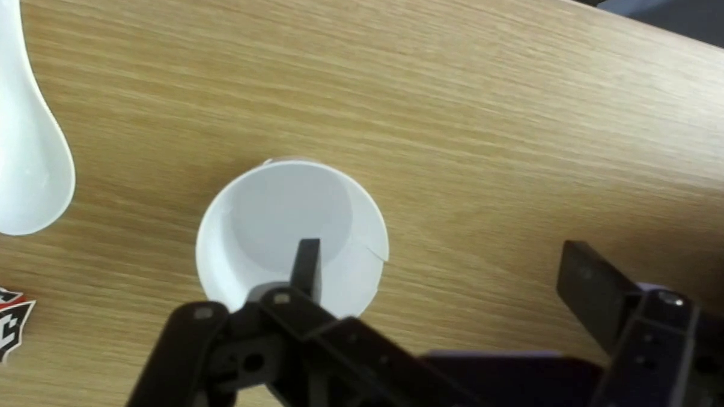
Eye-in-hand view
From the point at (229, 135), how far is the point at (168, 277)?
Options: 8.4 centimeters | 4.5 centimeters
8.4 centimeters
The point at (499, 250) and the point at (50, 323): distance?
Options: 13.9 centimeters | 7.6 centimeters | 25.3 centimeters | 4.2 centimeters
25.3 centimeters
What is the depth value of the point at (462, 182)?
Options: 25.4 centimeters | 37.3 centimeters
25.4 centimeters
